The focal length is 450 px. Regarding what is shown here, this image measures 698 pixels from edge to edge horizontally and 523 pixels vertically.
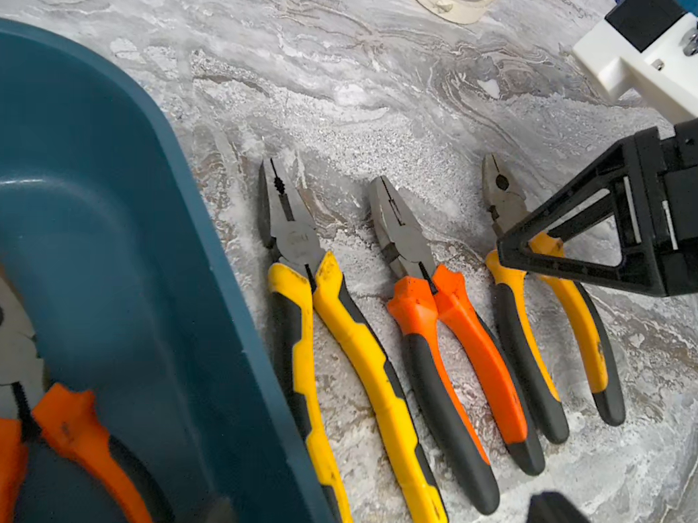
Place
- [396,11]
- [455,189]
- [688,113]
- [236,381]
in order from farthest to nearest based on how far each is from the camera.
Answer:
[396,11] → [455,189] → [688,113] → [236,381]

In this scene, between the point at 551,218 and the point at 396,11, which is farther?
the point at 396,11

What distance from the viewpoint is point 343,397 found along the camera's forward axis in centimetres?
20.5

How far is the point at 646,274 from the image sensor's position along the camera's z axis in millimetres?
202

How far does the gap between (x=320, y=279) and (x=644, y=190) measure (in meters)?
0.150

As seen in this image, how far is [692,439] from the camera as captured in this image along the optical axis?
278 millimetres

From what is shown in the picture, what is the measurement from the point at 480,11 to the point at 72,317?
13.73 inches

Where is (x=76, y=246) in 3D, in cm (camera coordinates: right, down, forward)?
(-10.6, -0.6, 18.5)

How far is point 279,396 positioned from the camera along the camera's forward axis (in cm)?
12.9

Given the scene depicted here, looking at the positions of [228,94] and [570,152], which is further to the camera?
[570,152]

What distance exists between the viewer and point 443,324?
0.240m

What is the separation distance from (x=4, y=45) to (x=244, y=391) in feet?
0.403

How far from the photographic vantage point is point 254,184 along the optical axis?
0.759ft

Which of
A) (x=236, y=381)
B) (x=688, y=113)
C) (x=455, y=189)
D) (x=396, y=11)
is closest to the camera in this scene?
(x=236, y=381)

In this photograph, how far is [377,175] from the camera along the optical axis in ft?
0.869

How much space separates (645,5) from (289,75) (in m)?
0.193

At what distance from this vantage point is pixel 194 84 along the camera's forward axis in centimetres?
24.1

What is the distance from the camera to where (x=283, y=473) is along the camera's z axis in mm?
127

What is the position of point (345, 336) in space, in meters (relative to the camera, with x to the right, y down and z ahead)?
(-0.001, 0.031, 0.204)

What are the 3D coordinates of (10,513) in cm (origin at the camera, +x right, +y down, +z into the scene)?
(-10.0, 7.0, 14.1)

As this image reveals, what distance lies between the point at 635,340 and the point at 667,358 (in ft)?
0.100

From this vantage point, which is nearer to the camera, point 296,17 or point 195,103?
point 195,103

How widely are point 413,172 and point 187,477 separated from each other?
0.634ft
